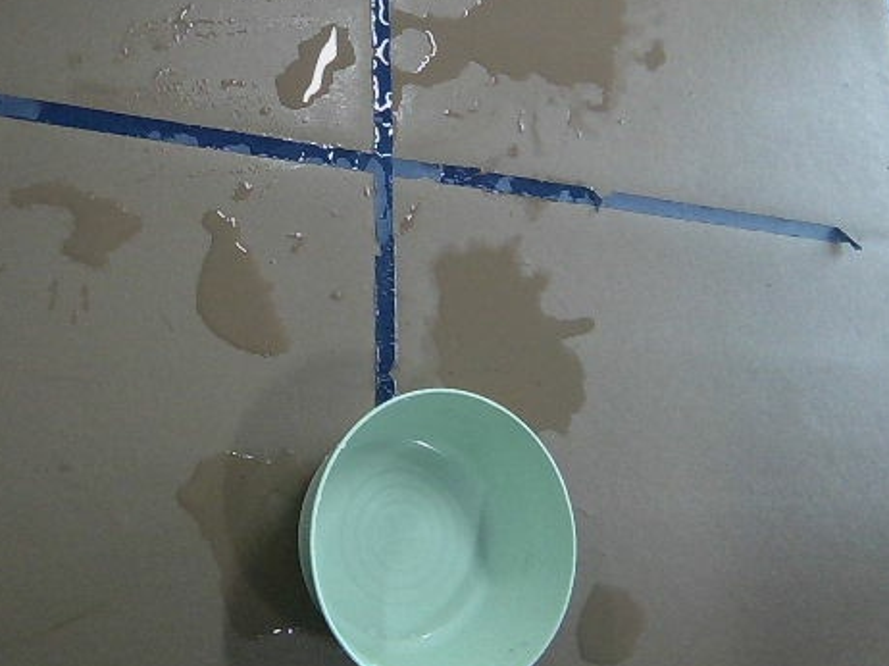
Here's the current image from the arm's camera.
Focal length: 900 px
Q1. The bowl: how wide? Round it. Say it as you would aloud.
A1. twelve centimetres

